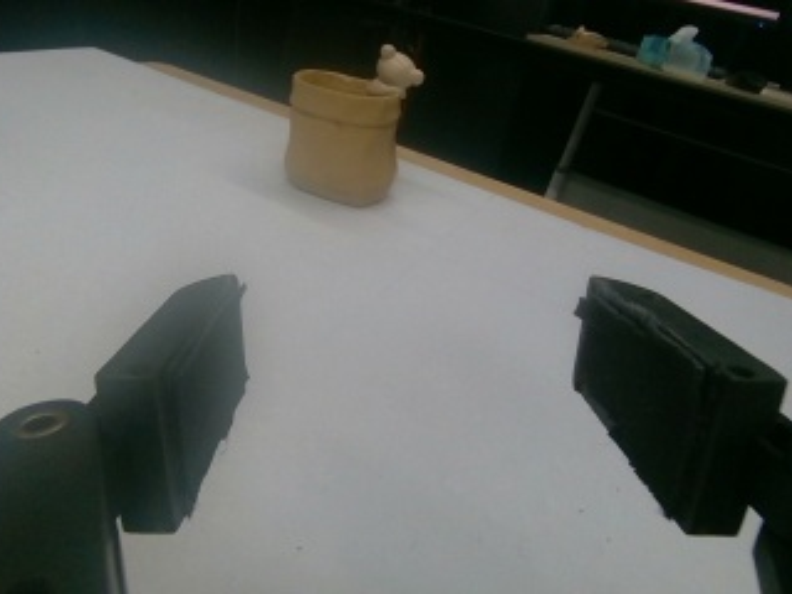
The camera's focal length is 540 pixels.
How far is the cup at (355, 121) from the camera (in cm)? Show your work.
True size ≈ 7.6 cm
Edge pixels: (290, 104), (395, 132)
Apparent size = √((395 − 290)² + (132 − 104)²) = 109 px
Distance = focal length × true size / apparent size = 540 × 7.6 / 109 = 37.7 cm
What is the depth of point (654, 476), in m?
0.08
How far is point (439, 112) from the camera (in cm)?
187.3
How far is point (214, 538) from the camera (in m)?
0.17
